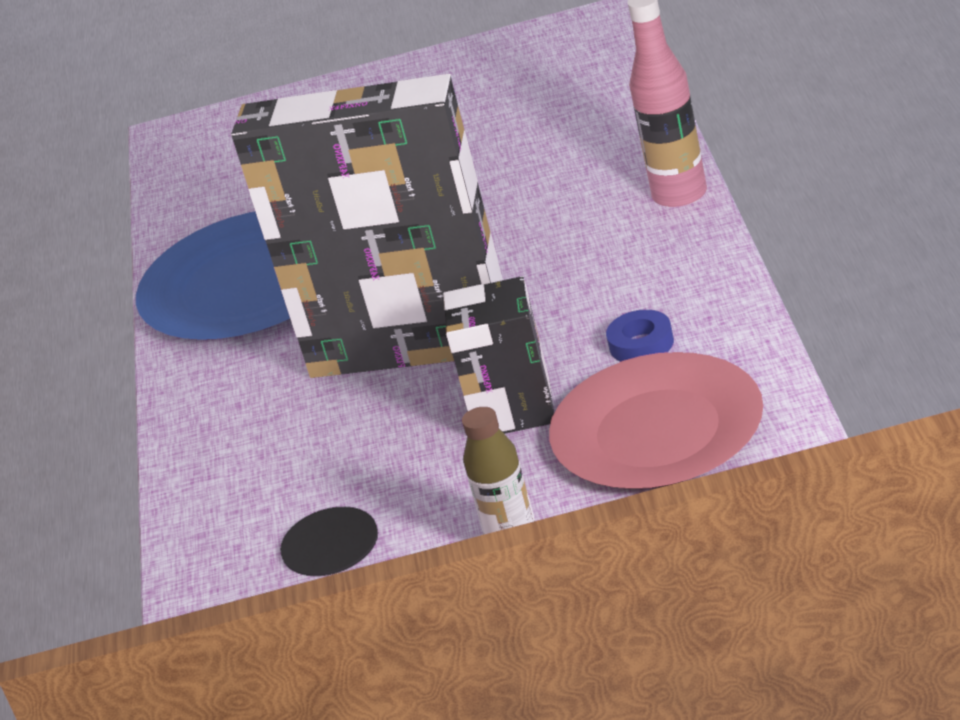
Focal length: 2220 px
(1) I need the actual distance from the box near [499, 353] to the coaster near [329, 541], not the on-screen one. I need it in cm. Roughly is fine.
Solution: 23
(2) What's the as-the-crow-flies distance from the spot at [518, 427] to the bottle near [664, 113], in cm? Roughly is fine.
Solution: 40
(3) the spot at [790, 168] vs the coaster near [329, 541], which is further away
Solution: spot at [790, 168]
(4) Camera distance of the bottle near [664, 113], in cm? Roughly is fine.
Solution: 229
